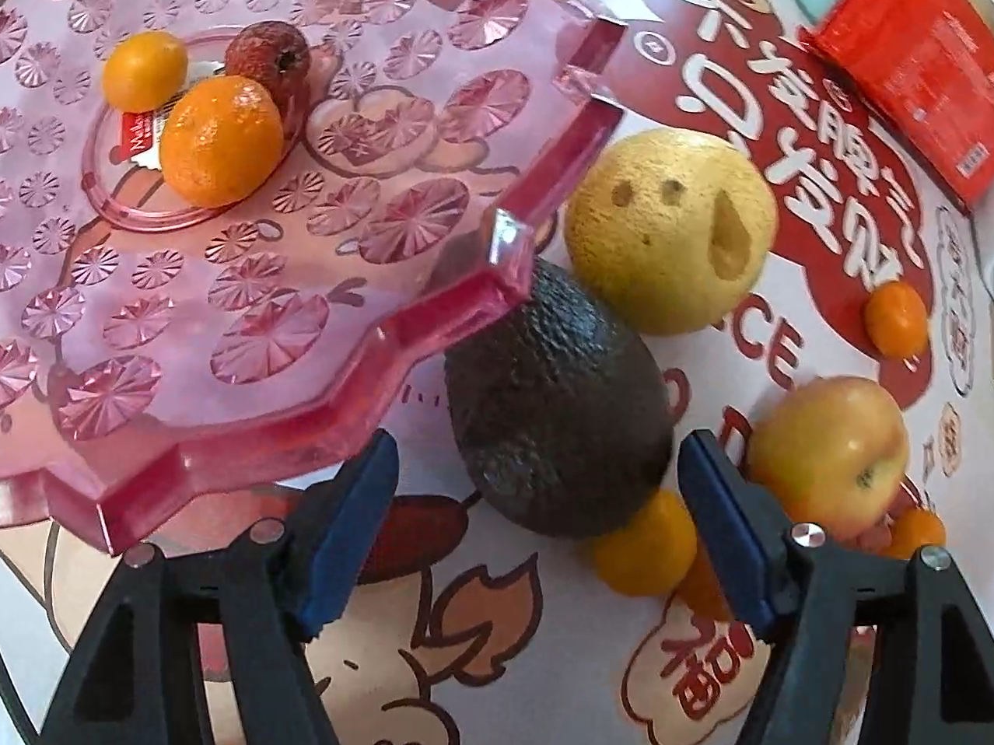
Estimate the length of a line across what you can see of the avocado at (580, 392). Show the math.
Actual size ≈ 5.6 cm
Edges: (480, 493), (637, 335)
Size in the image = √((637 − 480)² + (493 − 335)²) = 223 px
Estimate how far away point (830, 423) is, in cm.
13.3
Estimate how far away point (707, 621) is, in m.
0.149
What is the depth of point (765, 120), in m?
0.252
